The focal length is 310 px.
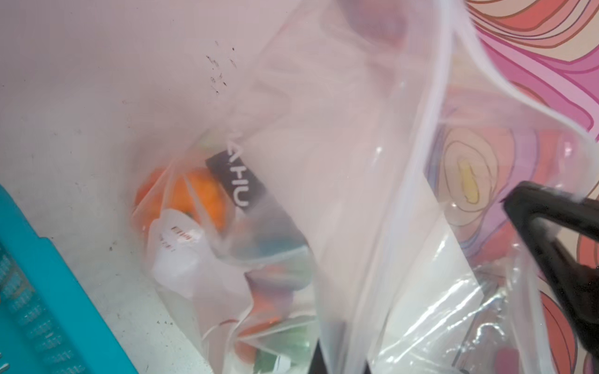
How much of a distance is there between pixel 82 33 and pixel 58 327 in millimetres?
276

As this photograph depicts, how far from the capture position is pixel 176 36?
394mm

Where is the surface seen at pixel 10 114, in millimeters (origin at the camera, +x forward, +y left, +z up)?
(299, 246, 61)

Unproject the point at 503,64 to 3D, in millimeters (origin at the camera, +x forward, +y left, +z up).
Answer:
(463, -335, 189)

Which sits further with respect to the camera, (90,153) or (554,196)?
(90,153)

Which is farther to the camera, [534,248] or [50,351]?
[50,351]

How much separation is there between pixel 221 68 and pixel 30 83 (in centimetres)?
18.6

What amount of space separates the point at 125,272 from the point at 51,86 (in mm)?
177

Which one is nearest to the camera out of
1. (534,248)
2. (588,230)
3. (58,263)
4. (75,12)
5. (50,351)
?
(588,230)

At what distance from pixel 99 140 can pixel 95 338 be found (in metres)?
0.190

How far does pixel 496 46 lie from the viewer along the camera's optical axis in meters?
0.462

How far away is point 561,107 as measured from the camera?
1.400ft

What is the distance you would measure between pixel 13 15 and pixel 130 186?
0.181m

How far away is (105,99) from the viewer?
33.8 cm

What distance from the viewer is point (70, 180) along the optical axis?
308 millimetres

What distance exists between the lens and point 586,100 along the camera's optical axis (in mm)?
401

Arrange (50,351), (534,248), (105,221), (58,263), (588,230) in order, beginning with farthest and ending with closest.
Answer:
1. (105,221)
2. (50,351)
3. (58,263)
4. (534,248)
5. (588,230)

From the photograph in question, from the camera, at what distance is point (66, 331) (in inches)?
7.92

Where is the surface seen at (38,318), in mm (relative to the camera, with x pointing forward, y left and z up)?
(224, 161, -76)

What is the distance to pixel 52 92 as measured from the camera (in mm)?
317

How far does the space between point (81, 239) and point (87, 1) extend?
237 millimetres

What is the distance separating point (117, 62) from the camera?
13.91 inches

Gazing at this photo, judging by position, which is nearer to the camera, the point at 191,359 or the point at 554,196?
the point at 554,196
